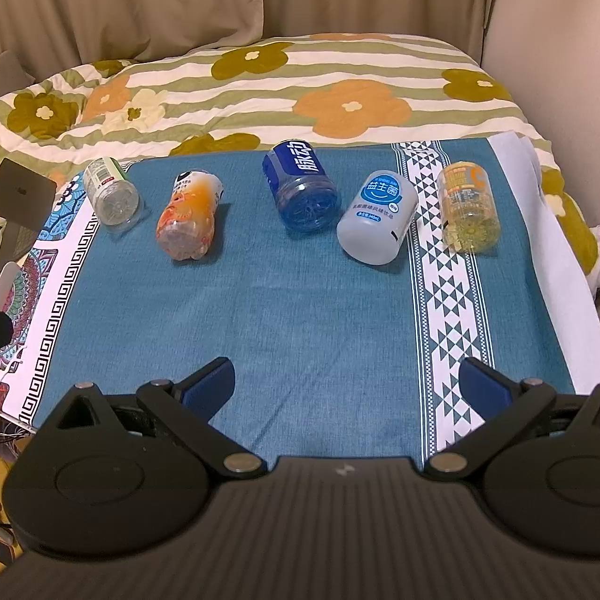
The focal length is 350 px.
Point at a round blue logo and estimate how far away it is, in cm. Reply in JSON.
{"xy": [382, 191], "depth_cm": 31.3}
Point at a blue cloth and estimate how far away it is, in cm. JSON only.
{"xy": [319, 333], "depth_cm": 30.6}
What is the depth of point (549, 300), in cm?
27.2
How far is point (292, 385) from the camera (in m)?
0.280
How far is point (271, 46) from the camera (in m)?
0.991
